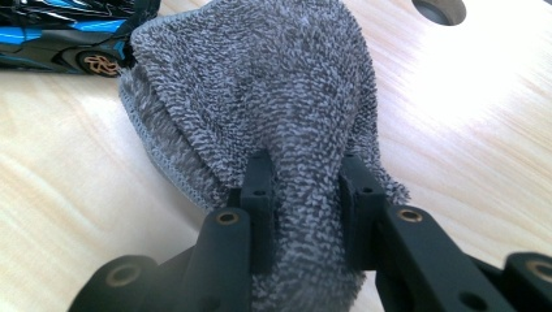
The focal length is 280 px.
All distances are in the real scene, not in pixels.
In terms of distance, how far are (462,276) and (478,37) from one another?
249mm

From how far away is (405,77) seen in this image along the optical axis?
0.650 ft

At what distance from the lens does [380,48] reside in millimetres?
205

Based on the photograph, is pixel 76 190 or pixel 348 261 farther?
pixel 76 190

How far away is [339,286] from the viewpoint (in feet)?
0.241

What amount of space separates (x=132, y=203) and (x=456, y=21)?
0.934 ft

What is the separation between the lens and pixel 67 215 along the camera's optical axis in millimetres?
134

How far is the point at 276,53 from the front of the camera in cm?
10.5

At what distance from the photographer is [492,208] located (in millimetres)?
170

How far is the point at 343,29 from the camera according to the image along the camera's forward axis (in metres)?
0.115

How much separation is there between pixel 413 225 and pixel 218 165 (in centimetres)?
5.7

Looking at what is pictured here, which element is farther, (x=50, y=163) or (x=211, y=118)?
(x=50, y=163)

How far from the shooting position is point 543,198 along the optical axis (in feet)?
0.583

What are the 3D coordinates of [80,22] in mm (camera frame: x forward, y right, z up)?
(144, -100, 68)

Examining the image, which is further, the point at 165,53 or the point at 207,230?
the point at 165,53

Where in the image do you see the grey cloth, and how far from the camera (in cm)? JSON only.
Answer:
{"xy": [274, 91], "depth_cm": 9.8}

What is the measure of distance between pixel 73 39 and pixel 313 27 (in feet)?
0.398

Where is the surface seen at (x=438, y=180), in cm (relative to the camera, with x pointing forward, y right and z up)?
(17.1, 9.9, -1.5)
